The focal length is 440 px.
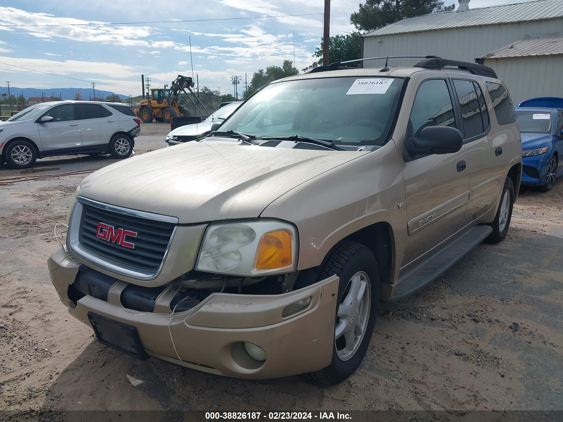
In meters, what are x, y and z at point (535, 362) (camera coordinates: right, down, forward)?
(1.62, 0.97, 2.78)

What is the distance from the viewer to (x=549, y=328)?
321 centimetres

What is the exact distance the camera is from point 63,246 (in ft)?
8.98

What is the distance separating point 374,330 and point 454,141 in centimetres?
141

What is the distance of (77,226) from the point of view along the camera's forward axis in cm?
259

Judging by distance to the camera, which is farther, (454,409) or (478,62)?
(478,62)

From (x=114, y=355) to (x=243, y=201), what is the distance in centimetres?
153

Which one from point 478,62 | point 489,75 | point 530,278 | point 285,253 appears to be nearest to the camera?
point 285,253

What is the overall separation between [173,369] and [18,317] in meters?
1.51

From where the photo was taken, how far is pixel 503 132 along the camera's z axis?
461cm

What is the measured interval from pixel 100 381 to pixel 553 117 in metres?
9.61

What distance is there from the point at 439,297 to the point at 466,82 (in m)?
2.01

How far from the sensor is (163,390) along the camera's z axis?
2494mm

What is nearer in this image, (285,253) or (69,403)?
(285,253)

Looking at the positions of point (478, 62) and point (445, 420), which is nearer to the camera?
point (445, 420)

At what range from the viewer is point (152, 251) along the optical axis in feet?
7.05

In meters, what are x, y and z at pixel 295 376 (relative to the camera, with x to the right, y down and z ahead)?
(0.08, 0.98, 2.59)

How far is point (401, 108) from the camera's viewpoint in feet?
9.85

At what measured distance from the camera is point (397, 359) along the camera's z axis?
2.79 m

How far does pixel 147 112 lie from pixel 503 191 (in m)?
31.0

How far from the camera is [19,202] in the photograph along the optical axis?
7.31 metres

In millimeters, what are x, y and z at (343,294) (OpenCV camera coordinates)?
(346, 462, 2426)

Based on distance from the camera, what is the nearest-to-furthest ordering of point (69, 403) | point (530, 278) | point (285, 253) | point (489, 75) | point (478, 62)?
point (285, 253)
point (69, 403)
point (530, 278)
point (489, 75)
point (478, 62)
